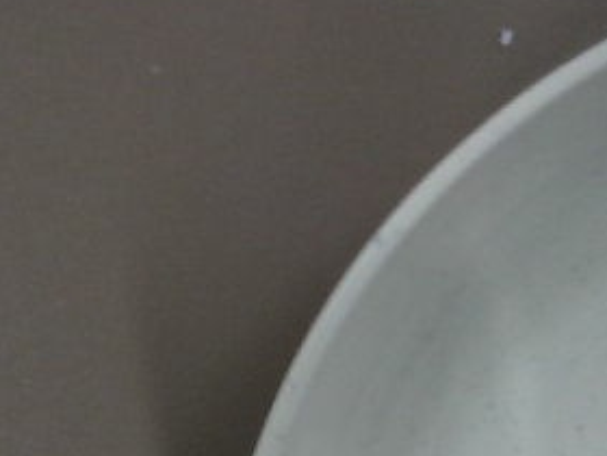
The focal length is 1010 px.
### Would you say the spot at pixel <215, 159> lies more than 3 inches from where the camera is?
yes

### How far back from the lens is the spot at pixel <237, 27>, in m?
~0.159 metres

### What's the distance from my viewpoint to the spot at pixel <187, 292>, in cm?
~15.9 centimetres

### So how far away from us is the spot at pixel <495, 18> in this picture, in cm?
~16.0 centimetres

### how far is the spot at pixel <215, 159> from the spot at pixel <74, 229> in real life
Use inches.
~1.0 inches

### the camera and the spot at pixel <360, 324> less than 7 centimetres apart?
no

